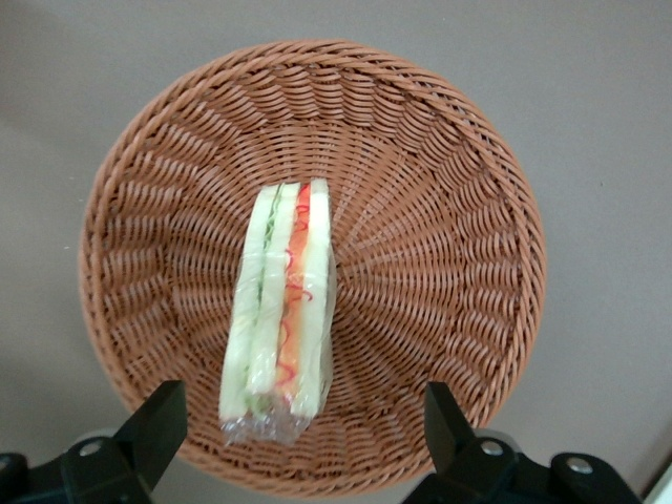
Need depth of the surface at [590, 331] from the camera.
31.3 cm

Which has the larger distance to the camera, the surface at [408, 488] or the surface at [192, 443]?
the surface at [408, 488]

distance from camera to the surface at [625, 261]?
30.5 cm

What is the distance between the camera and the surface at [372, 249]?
29.2 cm

